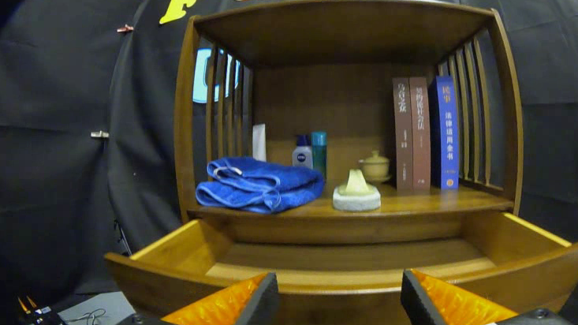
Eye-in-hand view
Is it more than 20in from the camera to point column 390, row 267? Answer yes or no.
No
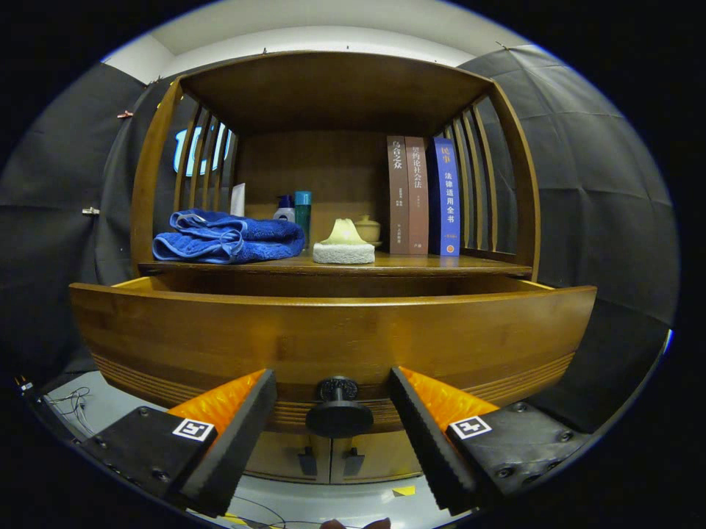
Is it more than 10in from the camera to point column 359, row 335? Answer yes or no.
No
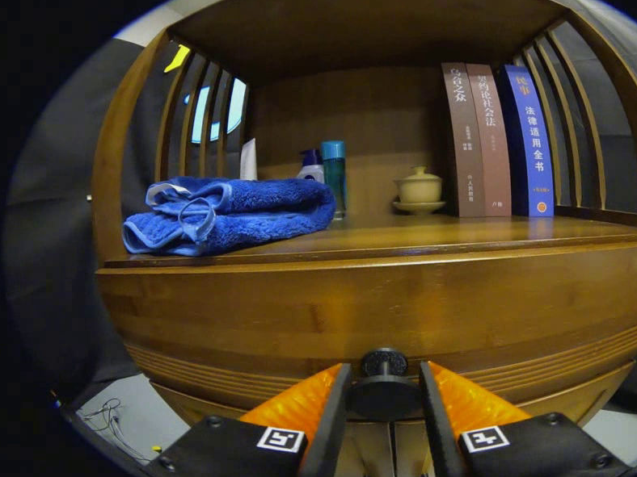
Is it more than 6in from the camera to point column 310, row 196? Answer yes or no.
Yes
